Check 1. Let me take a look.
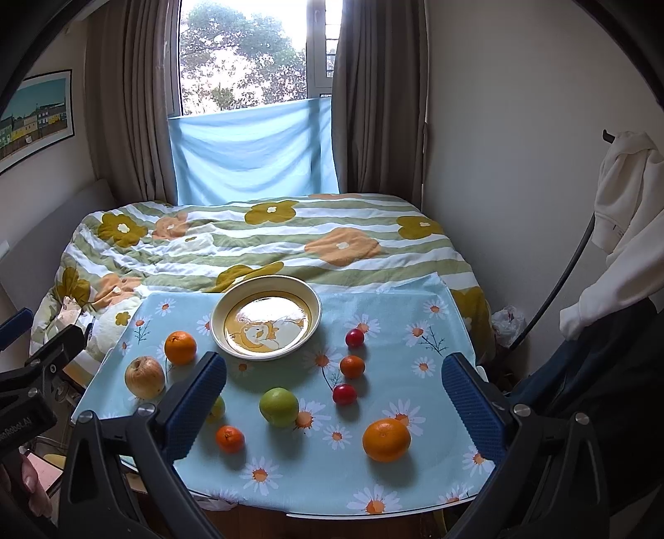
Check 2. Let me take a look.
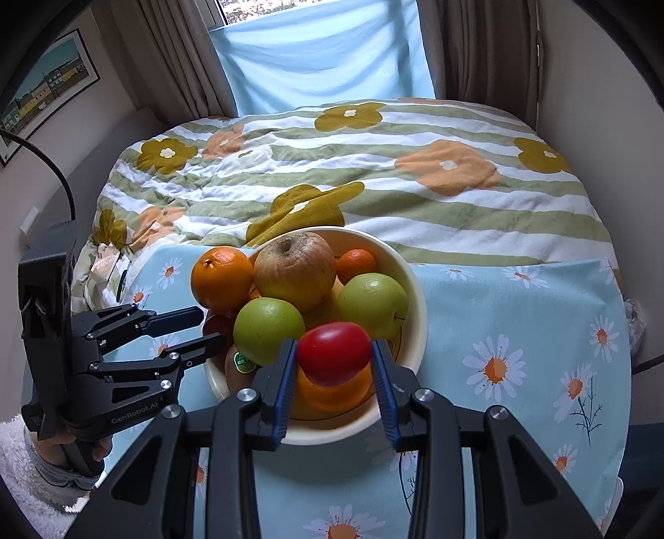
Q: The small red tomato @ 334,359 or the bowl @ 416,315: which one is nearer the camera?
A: The small red tomato
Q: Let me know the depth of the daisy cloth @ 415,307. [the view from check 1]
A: About 47.8 centimetres
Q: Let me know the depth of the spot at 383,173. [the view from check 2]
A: About 61.3 centimetres
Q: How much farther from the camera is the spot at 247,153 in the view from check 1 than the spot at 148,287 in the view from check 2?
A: 110.1 centimetres
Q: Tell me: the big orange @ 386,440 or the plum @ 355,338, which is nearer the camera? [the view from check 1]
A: The big orange
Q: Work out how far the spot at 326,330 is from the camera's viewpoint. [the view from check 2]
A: About 11.4 centimetres
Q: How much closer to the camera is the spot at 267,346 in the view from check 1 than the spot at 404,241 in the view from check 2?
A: 8.9 centimetres
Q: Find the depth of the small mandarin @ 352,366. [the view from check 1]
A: About 35.1 centimetres
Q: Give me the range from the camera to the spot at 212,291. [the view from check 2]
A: About 19.4 centimetres
